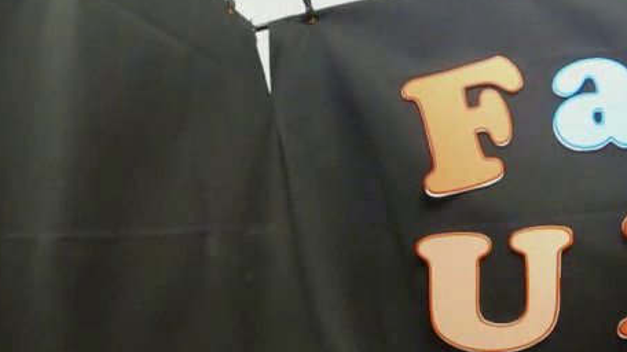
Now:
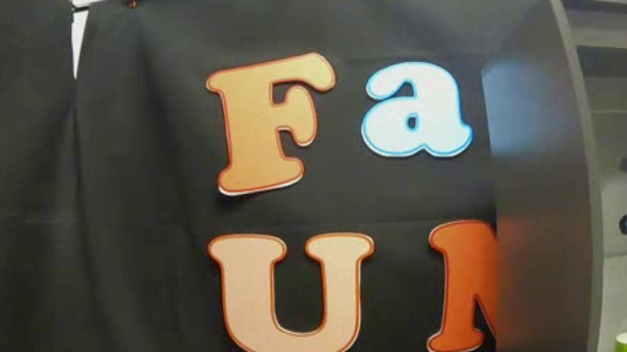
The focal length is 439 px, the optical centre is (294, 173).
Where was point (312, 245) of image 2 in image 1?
[516, 239]
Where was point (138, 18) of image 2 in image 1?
[320, 34]
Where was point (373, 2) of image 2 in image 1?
[544, 2]
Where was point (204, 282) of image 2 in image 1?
[411, 280]
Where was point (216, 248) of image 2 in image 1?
[424, 247]
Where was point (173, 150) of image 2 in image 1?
[375, 158]
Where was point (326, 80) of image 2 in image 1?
[514, 81]
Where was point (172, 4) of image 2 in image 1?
[352, 18]
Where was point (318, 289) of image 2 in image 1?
[521, 281]
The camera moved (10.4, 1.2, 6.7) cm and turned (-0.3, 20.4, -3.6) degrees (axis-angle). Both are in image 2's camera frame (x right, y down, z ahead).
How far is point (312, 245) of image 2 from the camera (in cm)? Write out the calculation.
In image 1: (516, 239)
Lens distortion: too large to triangulate
Estimated depth ≈ 88.4 cm
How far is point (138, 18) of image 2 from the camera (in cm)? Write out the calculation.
In image 1: (320, 34)
Lens distortion: too large to triangulate
Estimated depth ≈ 104.2 cm
